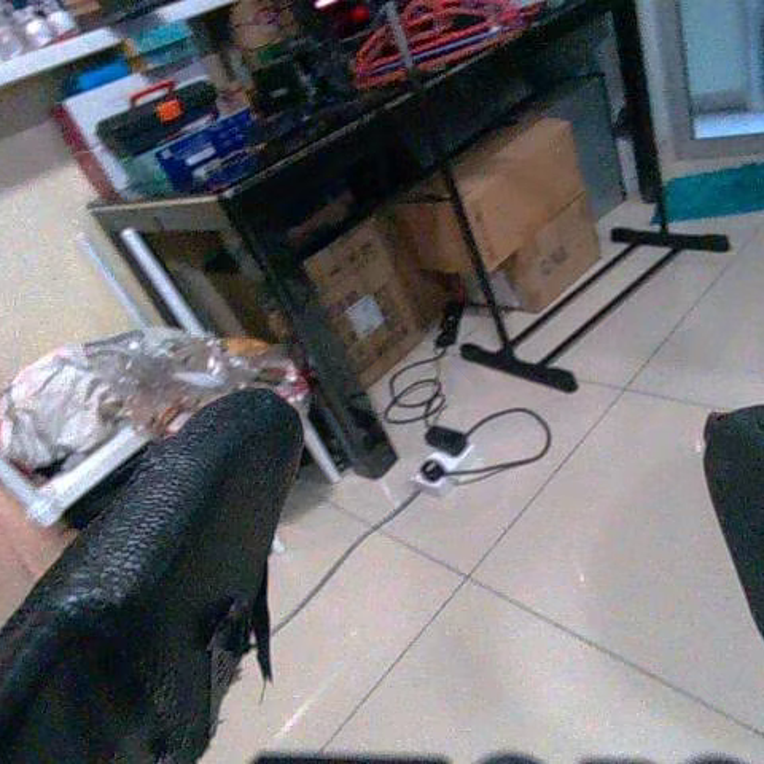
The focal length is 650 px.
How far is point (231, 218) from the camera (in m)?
1.072
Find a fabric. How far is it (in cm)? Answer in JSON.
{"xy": [112, 667], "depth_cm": 5.9}
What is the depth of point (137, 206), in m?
1.260
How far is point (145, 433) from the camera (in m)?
1.205
